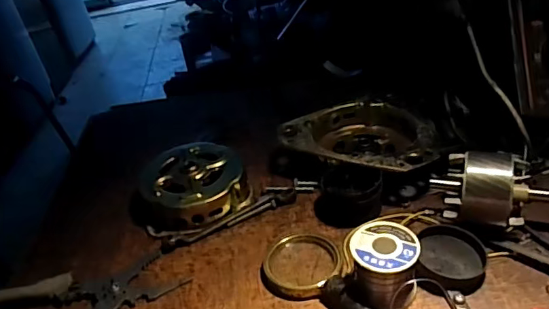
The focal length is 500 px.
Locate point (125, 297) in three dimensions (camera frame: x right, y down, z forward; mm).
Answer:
(-128, 122, 426)

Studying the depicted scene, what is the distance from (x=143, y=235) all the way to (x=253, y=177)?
131 millimetres

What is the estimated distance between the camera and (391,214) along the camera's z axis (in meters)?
0.479

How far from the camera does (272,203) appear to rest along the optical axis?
50.3 centimetres

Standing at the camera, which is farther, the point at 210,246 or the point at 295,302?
the point at 210,246

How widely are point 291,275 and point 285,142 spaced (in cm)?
15.3

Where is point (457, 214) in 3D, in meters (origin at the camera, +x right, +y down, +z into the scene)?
(0.162, 0.053, 0.438)

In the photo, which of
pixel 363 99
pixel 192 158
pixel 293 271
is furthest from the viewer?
pixel 363 99

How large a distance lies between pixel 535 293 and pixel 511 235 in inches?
2.42

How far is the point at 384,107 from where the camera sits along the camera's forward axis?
578 mm

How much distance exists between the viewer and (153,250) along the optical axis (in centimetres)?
47.7

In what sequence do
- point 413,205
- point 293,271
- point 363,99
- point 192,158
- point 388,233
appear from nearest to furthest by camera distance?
point 388,233 < point 293,271 < point 413,205 < point 192,158 < point 363,99

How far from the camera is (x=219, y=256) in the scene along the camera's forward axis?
46.1 cm

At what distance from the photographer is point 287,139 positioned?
20.82 inches

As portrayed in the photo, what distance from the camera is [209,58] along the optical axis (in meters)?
2.731

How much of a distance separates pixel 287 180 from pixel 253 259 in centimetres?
11.8

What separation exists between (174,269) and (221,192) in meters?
0.085

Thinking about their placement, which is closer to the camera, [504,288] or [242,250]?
[504,288]

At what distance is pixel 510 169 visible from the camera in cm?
41.2

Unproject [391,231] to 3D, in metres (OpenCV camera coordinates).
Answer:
(0.093, 0.061, 0.394)

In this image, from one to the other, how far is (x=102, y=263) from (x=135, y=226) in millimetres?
55

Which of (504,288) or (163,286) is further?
(163,286)

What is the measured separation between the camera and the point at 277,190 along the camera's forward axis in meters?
0.524
